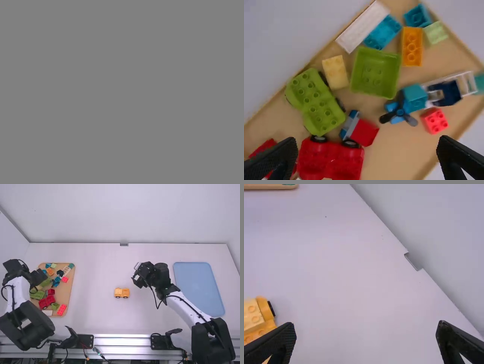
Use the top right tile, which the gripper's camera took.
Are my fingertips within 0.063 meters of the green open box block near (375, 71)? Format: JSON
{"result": false}
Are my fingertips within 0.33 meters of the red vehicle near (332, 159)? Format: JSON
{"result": true}
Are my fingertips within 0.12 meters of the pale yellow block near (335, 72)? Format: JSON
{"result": false}
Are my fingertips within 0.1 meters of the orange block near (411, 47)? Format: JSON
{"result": false}
